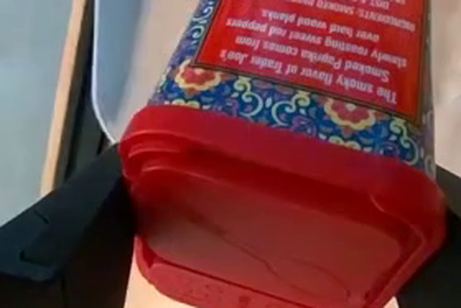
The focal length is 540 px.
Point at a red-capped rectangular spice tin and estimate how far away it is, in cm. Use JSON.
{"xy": [293, 122], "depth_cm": 7.1}
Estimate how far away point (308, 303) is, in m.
0.089
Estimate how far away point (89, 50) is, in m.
0.264
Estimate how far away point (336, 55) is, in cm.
7.8
